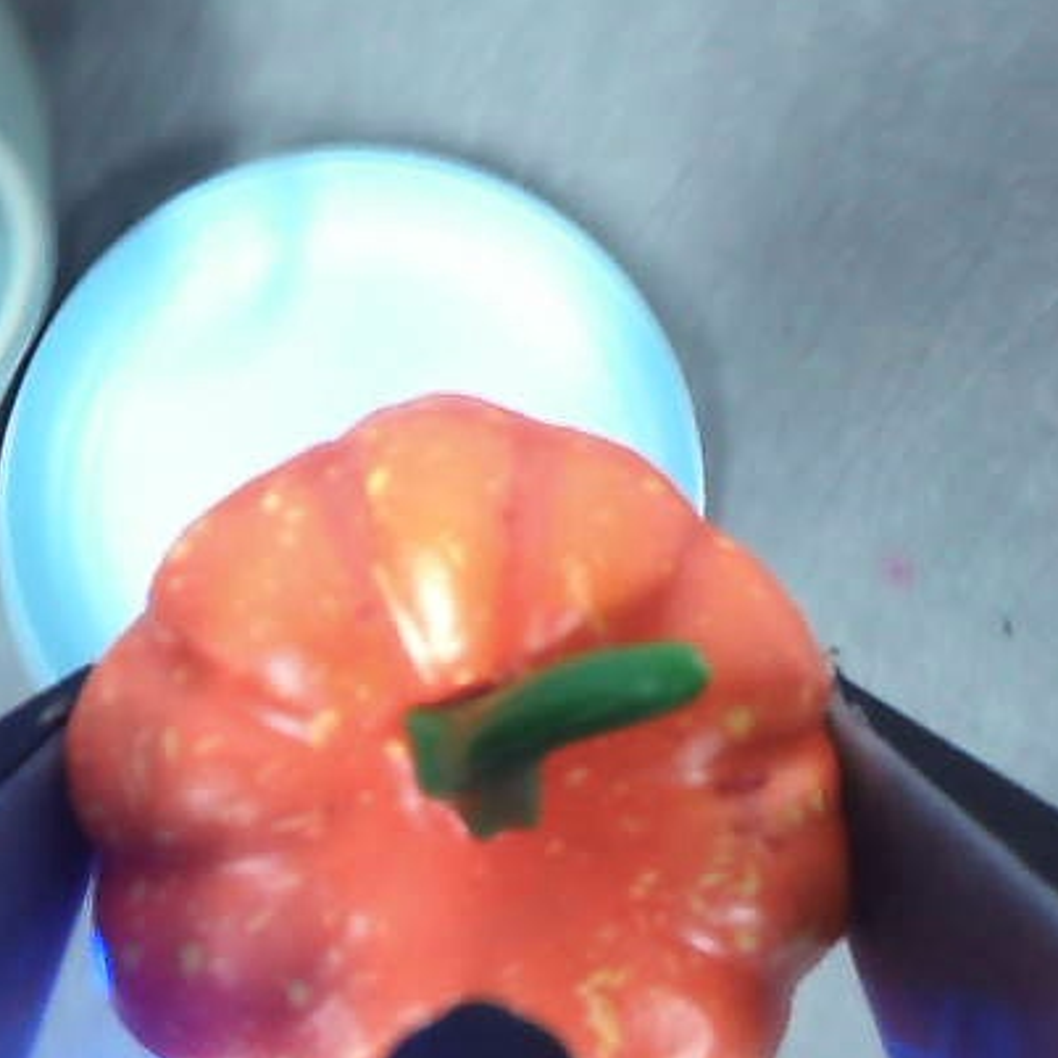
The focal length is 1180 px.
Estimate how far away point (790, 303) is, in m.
0.373
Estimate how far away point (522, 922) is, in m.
0.098
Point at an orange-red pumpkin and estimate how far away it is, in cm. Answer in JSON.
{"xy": [469, 761], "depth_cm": 9.0}
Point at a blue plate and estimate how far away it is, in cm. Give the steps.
Location: (306, 340)
Endpoints: (1, 461), (636, 289)
Size in pixels = √((636 - 1)² + (461 - 289)²) = 658 px
True size ≈ 18.9 cm
Depth = focal length × true size / size in pixels = 1180 × 18.9 / 658 = 33.9 cm
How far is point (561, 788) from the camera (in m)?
0.103
